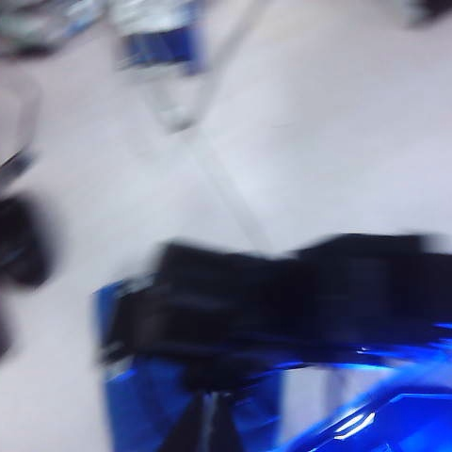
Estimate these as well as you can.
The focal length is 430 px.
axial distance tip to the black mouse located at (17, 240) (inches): 12.2
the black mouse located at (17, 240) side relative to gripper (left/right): left
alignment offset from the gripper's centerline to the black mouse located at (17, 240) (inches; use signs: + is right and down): -9.1, 5.7
